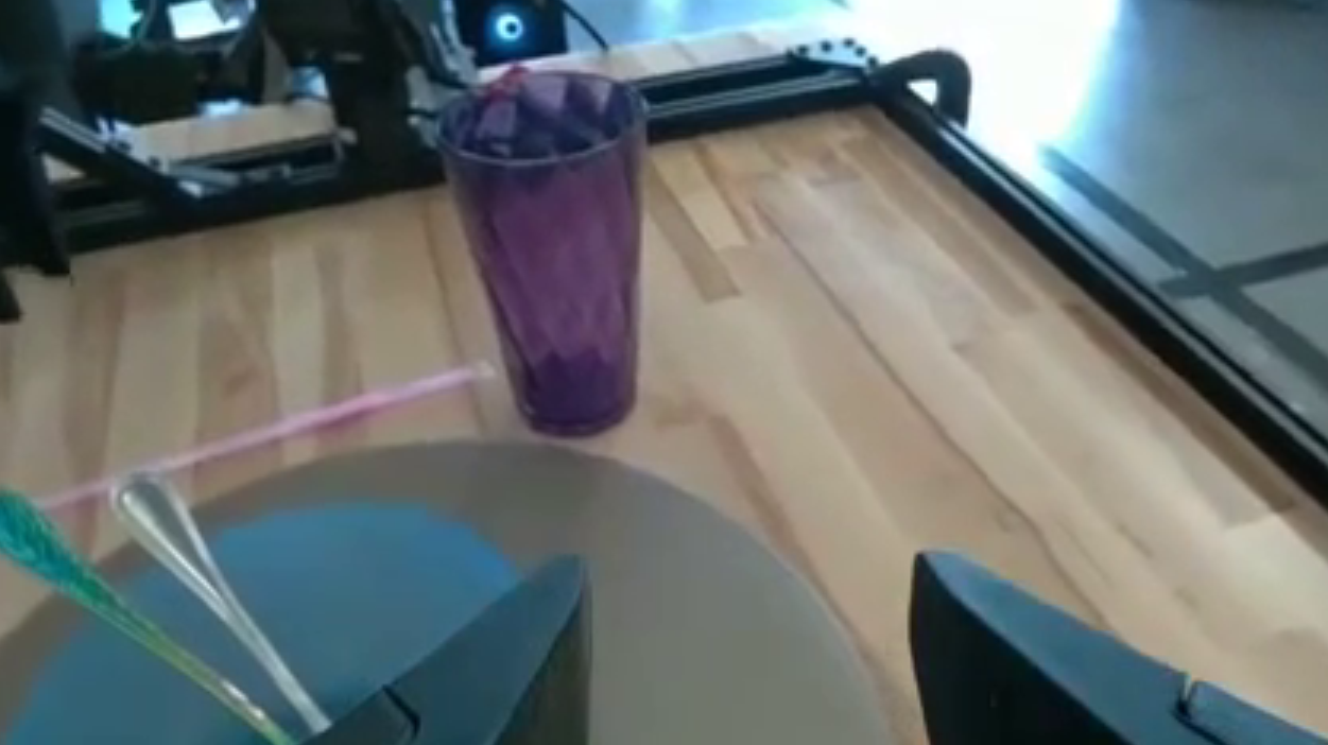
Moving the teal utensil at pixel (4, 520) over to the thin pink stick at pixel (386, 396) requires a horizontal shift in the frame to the right.
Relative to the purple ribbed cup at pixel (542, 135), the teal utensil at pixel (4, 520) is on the left in the image.
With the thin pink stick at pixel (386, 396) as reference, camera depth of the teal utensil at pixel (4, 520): closer.
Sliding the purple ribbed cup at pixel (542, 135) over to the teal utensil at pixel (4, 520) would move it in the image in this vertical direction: down.
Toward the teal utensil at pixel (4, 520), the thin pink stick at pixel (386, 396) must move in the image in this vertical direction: down.
